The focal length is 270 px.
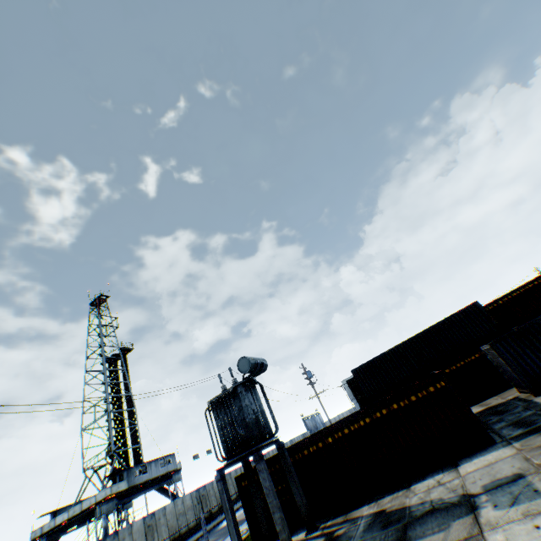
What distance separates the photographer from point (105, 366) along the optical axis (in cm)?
3878

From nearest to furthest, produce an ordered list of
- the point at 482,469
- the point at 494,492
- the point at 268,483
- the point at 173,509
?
the point at 494,492, the point at 482,469, the point at 268,483, the point at 173,509

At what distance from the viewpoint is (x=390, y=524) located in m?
8.62

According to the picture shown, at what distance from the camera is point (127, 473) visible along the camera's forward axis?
28.9 m

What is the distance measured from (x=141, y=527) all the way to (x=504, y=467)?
96.8 ft

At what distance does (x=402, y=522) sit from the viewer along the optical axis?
8.32 meters

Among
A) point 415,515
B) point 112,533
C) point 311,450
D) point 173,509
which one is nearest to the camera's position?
point 415,515

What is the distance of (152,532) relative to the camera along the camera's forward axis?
80.4 ft

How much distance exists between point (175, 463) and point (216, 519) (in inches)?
334

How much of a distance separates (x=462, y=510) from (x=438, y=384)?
5483 millimetres

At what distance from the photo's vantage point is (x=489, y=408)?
16.2 meters

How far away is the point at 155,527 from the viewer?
81.6 feet

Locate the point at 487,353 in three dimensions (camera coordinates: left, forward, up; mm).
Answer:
(-13339, 16641, -5122)

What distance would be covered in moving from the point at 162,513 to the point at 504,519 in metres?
31.0

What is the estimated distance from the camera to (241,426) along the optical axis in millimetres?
12086

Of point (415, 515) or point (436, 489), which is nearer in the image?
point (415, 515)

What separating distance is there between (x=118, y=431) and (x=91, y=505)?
1193 centimetres

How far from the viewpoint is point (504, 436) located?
10859mm

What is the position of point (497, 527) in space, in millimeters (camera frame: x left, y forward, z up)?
(-5064, 6035, -5724)

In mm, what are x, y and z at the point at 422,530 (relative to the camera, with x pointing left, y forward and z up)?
(-4150, 7398, -7109)

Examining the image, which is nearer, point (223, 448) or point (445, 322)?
point (223, 448)

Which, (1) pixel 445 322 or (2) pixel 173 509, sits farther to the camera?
(2) pixel 173 509

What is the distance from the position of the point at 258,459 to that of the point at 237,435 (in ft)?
5.49
